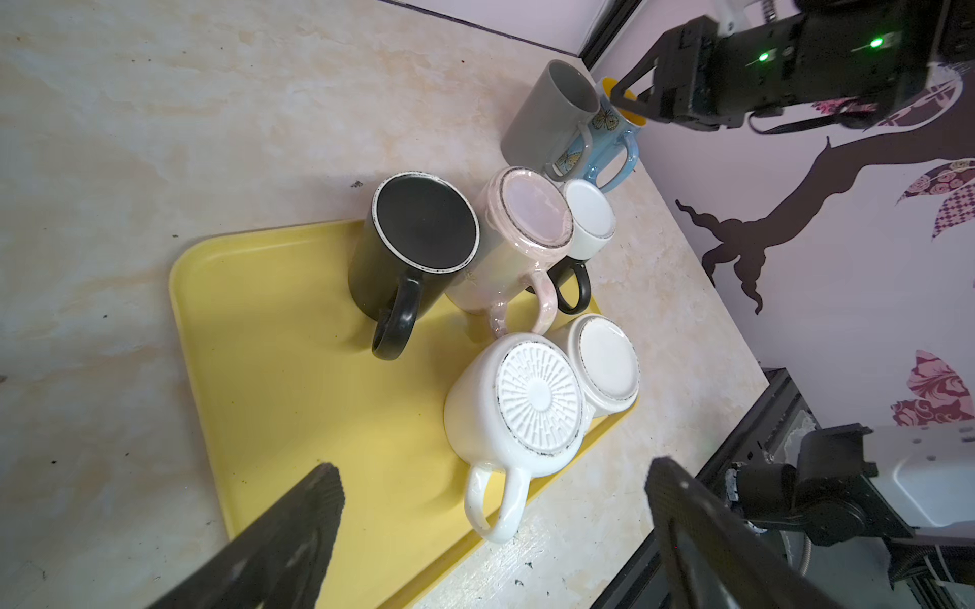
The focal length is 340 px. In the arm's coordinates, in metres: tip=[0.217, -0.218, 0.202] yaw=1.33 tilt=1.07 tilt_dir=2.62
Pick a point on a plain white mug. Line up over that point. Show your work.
Plain white mug: pixel (516, 421)
Where the gripper would land: (366, 499)
Gap right in the picture ≈ 0.072 m
Gap up in the picture ≈ 0.040 m
Picture right, in the arm's axes = (cos(yaw), sin(yaw)) = (cos(1.33), sin(1.33)) = (0.238, 0.971)
Picture up, in the arm's axes = (-sin(yaw), cos(yaw)) = (-0.971, 0.238)
Move = gap right × picture right + gap up × picture up = 0.072 × (0.238, 0.971) + 0.040 × (-0.971, 0.238) = (-0.022, 0.079) m
Target = tip + move = (0.217, -0.218) + (-0.022, 0.079) = (0.195, -0.139) m
Length of the move = √((-0.022)² + 0.079²) = 0.082 m
Lined up before the move (within 0.02 m)? 0.082 ≥ 0.02, so no
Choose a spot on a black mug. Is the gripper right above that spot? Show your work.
Black mug: pixel (421, 231)
Where the gripper would land: (366, 499)
Gap right in the picture ≈ -0.006 m (measured in the arm's xy plane; from this camera angle, the point appears right of the landing spot)
Gap up in the picture ≈ 0.150 m
Picture right, in the arm's axes = (cos(yaw), sin(yaw)) = (cos(1.33), sin(1.33)) = (0.238, 0.971)
Picture up, in the arm's axes = (-sin(yaw), cos(yaw)) = (-0.971, 0.238)
Move = gap right × picture right + gap up × picture up = -0.006 × (0.238, 0.971) + 0.150 × (-0.971, 0.238) = (-0.147, 0.030) m
Target = tip + move = (0.217, -0.218) + (-0.147, 0.030) = (0.070, -0.188) m
Length of the move = √((-0.147)² + 0.030²) = 0.150 m
Lined up (within 0.02 m)? 0.150 ≥ 0.02, so no
